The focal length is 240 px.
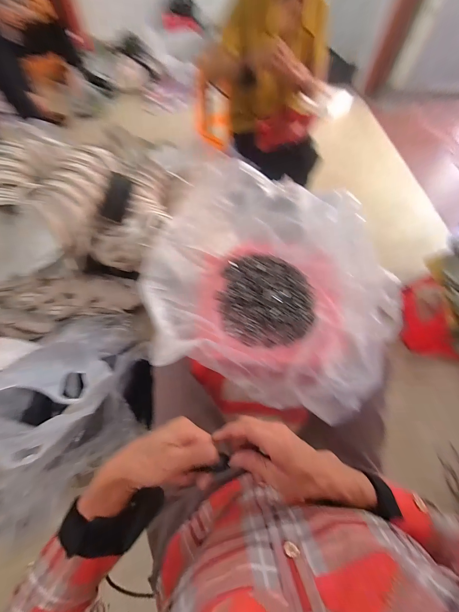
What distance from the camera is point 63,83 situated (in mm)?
1831

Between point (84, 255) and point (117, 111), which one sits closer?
point (84, 255)

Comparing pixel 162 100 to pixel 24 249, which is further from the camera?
pixel 162 100

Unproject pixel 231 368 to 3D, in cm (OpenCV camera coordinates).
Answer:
(0.3, 10.9, 42.3)

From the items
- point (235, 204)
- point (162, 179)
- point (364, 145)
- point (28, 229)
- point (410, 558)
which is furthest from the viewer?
point (364, 145)

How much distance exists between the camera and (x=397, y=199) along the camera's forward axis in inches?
63.99

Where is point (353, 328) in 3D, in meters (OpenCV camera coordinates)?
(0.218, 0.039, 0.424)

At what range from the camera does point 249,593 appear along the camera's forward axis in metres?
0.185

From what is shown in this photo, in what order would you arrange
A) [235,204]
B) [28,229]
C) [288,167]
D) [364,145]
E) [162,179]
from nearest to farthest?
[235,204], [28,229], [162,179], [288,167], [364,145]

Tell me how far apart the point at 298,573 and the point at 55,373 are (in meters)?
0.597

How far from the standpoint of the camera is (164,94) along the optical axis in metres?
2.008

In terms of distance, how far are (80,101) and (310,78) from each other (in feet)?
6.386

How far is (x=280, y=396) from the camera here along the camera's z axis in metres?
0.422

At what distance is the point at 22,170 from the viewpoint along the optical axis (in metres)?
0.675

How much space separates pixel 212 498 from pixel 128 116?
8.581ft

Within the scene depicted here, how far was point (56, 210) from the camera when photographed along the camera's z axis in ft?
2.016

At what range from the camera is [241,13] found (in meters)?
0.894

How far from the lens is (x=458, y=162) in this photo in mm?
1626

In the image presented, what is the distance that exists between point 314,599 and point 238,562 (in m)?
0.064

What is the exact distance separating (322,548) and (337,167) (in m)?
2.223

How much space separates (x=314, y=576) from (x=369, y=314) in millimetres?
355

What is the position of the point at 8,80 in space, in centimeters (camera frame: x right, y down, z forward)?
(-138.6, -141.2, 150.9)

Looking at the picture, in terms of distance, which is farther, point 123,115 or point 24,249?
point 123,115
